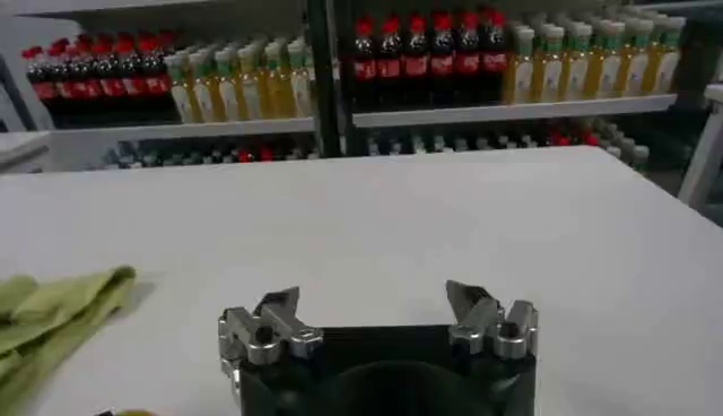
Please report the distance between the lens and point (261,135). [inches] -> The depth is 50.8 inches.
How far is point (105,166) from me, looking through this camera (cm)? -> That's 129.3 centimetres.
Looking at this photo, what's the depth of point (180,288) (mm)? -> Maybe 368 millimetres.
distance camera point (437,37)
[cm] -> Estimated at 100.8 centimetres.
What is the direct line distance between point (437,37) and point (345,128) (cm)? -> roughly 34.8 centimetres
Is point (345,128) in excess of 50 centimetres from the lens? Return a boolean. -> True
